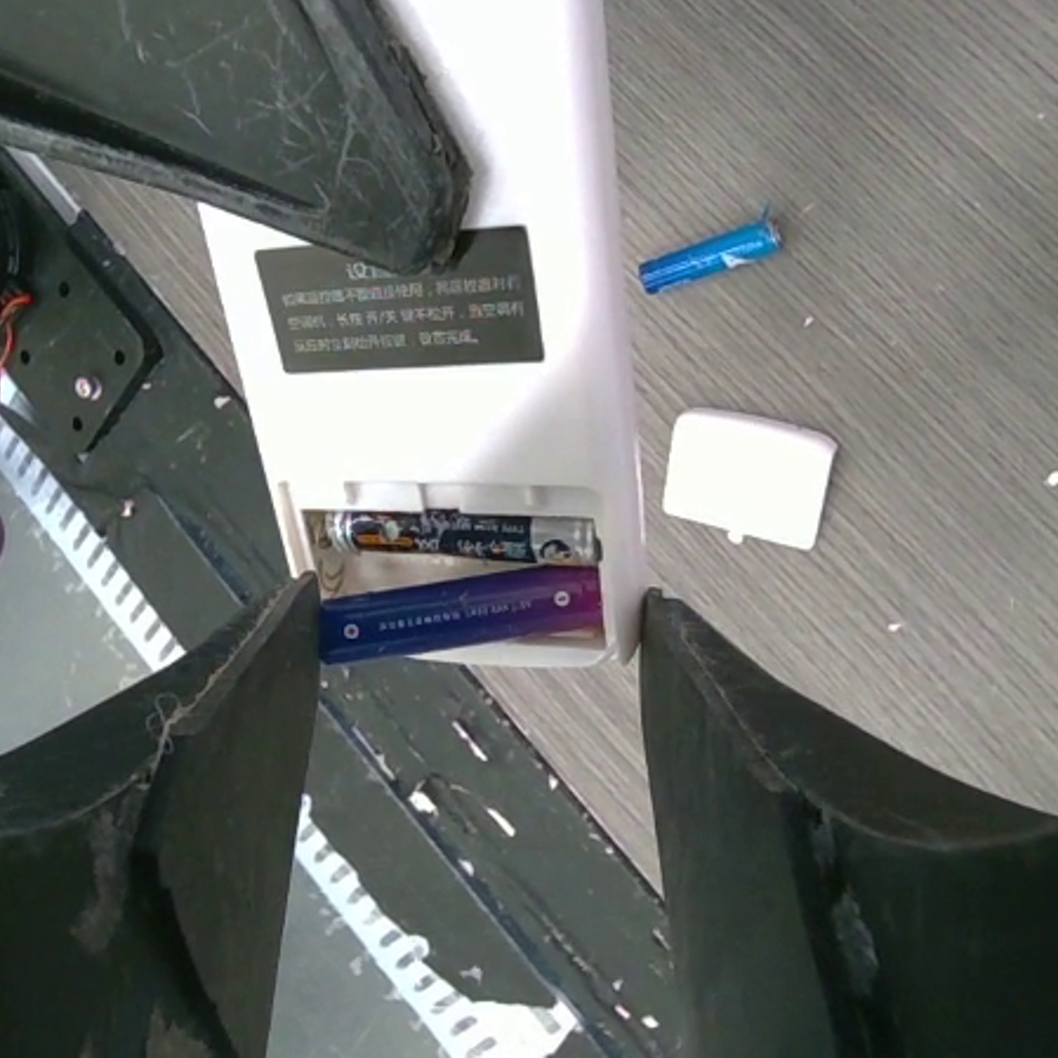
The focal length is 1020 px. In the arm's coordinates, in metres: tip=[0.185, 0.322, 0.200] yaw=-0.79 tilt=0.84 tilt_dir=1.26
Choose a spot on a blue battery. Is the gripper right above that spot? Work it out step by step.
Blue battery: at (734, 250)
Spot straight below the gripper: (479, 611)
Offset right in the picture ≈ -0.010 m (measured parallel to the ground, though from here the point appears right of the landing spot)
Offset up in the picture ≈ 0.064 m
Picture right, in the arm's axes = (cos(yaw), sin(yaw)) = (cos(-0.79), sin(-0.79)) = (0.704, -0.710)
Picture up, in the arm's axes = (-sin(yaw), cos(yaw)) = (0.710, 0.704)
Move = offset right × picture right + offset up × picture up = -0.010 × (0.704, -0.710) + 0.064 × (0.710, 0.704) = (0.038, 0.052) m
Target = tip + move = (0.185, 0.322) + (0.038, 0.052) = (0.223, 0.374) m
Distance to move = √(0.038² + 0.052²) = 0.064 m
Lined up (within 0.02 m)? 0.064 ≥ 0.02, so no
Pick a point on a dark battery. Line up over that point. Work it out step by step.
Dark battery: at (554, 540)
Spot straight below the gripper: (479, 611)
Offset right in the picture ≈ 0.013 m
Offset up in the picture ≈ 0.011 m
Picture right, in the arm's axes = (cos(yaw), sin(yaw)) = (cos(-0.79), sin(-0.79)) = (0.704, -0.710)
Picture up, in the arm's axes = (-sin(yaw), cos(yaw)) = (0.710, 0.704)
Move = offset right × picture right + offset up × picture up = 0.013 × (0.704, -0.710) + 0.011 × (0.710, 0.704) = (0.017, -0.001) m
Target = tip + move = (0.185, 0.322) + (0.017, -0.001) = (0.202, 0.321) m
Distance to move = √(0.017² + (-0.001)²) = 0.017 m
Lined up to begin with (within 0.02 m)? 0.017 < 0.02, so yes
